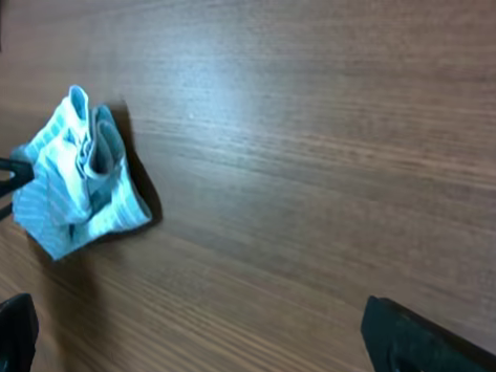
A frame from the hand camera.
Estimate the camera's range to the garment @ x=79, y=203.
295 millimetres
The garment @ x=79, y=203, left of the hand or right of it?
left
